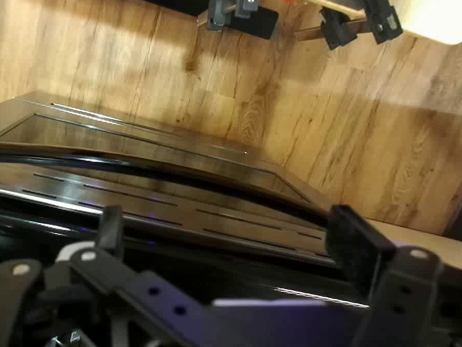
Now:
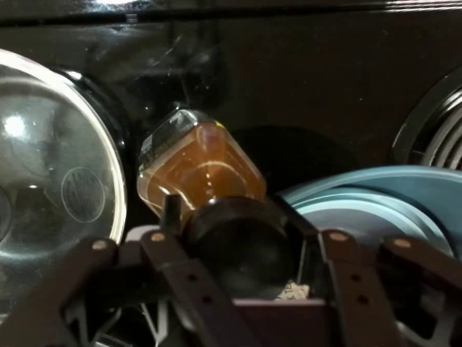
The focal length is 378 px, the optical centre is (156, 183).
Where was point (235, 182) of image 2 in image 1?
out of view
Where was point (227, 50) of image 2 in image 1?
hidden
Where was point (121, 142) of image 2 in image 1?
hidden
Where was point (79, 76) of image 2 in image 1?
hidden
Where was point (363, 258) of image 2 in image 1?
on the gripper
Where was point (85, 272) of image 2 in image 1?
on the gripper
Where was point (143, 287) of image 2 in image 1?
on the gripper
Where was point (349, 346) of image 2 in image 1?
on the gripper
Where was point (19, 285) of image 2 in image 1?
out of view
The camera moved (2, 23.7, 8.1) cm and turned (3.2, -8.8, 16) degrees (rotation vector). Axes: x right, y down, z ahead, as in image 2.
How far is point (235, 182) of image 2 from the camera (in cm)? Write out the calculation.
In image 1: out of view, so can't triangulate
Depth by eye: about 17.5 cm
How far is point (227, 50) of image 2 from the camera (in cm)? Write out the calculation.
In image 1: hidden, so can't triangulate
Depth by eye: about 32.4 cm
